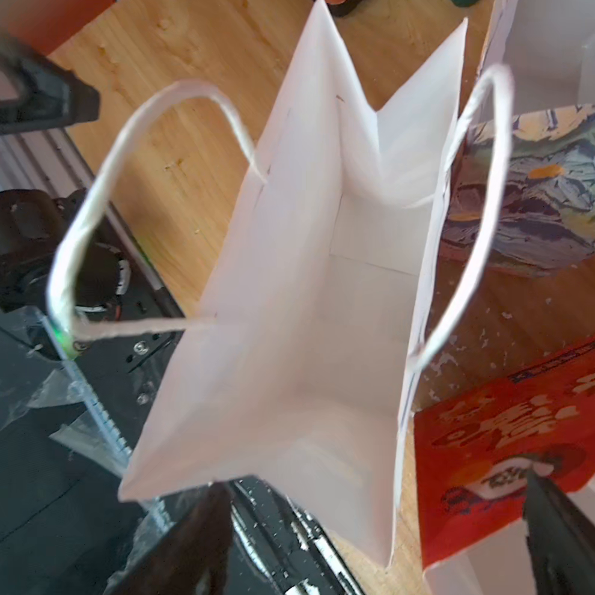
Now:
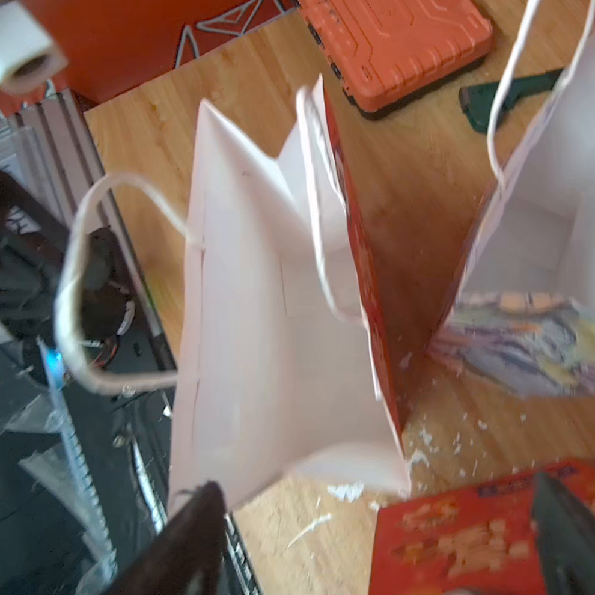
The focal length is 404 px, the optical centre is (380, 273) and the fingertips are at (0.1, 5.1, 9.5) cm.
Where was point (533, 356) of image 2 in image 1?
[557, 213]
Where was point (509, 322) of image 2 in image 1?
[528, 167]
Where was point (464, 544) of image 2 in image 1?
[507, 421]
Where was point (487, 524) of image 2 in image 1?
[527, 401]
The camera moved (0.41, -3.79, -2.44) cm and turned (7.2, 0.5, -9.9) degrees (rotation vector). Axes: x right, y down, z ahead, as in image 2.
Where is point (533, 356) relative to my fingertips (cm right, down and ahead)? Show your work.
In image 1: (557, 213)
Lens distortion: small, but non-square pixels can throw off triangulation
Depth ≈ 27.9 cm
Right of the camera ≈ 10.6 cm
Down from the camera ≈ 5.4 cm
From the fingertips = (right, down, depth) - fingertips = (10.6, 5.4, 27.9) - (0.1, 5.1, 9.5) = (10.5, 0.3, 18.4) cm
Between the fingers? no
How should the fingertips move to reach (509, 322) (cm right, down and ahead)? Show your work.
In image 1: (528, 167)
Lens distortion: small, but non-square pixels can throw off triangulation
Depth ≈ 23.0 cm
Right of the camera ≈ 7.4 cm
Down from the camera ≈ 2.6 cm
From the fingertips = (right, down, depth) - fingertips = (7.4, 2.6, 23.0) - (0.1, 5.1, 9.5) = (7.3, -2.5, 13.5) cm
Between the fingers? no
